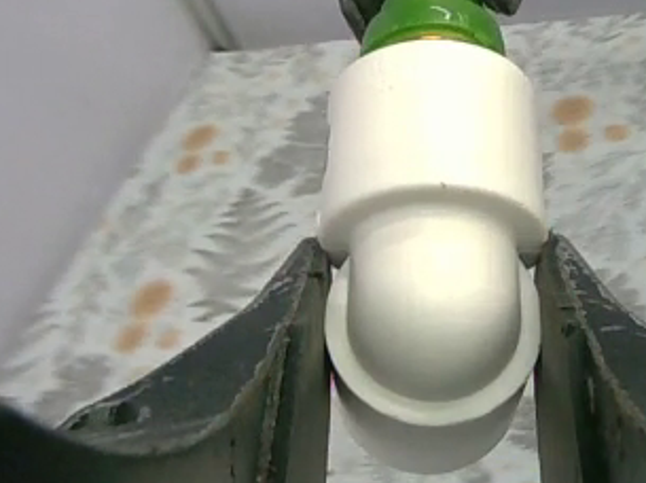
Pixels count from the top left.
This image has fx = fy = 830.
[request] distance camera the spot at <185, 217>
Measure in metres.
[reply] 0.837 metres
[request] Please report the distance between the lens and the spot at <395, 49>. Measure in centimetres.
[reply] 12.9 centimetres
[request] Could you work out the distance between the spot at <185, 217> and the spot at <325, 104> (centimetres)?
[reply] 18.2 centimetres
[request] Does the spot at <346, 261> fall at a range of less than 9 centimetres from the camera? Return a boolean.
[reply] false
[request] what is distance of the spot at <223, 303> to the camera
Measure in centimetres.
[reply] 73.7 centimetres
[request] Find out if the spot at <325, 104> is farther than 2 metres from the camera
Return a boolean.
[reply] false
